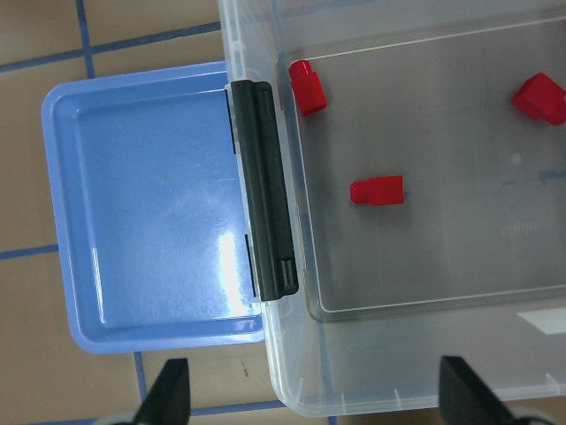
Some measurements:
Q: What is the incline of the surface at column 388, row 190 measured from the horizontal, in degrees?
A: 5°
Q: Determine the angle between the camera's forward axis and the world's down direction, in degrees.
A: 6°
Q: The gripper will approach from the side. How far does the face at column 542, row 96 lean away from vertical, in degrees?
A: 87°
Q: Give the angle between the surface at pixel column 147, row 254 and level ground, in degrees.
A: 1°
